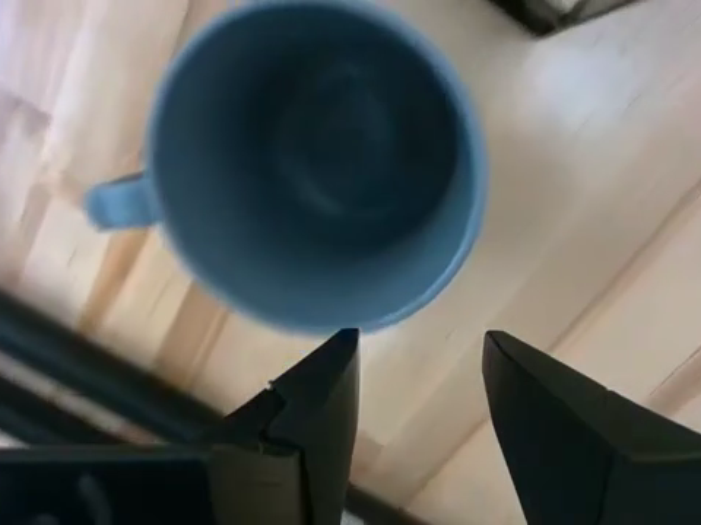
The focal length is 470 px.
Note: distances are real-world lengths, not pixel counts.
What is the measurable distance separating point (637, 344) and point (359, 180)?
0.15m

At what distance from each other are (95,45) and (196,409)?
18.4cm

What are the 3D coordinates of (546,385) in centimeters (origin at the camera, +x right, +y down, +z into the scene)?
(3.1, 2.0, 7.3)

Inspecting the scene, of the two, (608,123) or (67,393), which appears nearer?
(608,123)

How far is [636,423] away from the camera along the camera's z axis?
0.06 m

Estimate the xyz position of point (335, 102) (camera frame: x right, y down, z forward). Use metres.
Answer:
(-0.006, -0.062, 0.184)

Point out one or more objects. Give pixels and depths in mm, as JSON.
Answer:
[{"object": "grey-blue mug", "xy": [319, 162], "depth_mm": 195}]

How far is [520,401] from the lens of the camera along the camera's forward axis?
82 millimetres

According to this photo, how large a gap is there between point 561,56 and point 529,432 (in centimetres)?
15.5

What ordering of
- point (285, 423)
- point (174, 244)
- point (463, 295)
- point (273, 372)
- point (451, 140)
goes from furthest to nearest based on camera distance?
point (273, 372) > point (463, 295) > point (451, 140) > point (174, 244) > point (285, 423)

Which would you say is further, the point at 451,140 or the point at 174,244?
the point at 451,140

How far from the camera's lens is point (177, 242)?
12.8cm

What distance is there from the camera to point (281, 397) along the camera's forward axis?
0.236 ft

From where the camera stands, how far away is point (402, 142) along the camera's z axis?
0.612 feet

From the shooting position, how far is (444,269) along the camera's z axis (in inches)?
4.62

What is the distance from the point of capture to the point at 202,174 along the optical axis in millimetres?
140

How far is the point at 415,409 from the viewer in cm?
24.8

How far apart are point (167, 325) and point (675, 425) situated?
239 millimetres
